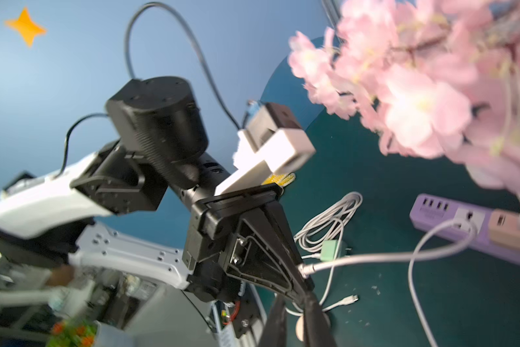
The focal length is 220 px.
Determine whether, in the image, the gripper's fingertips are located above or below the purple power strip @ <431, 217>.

Below.

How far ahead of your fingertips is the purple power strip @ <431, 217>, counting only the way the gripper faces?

Around 23.9 cm.

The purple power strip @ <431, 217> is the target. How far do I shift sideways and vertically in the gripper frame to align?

22.4 cm right; 12.0 cm down.

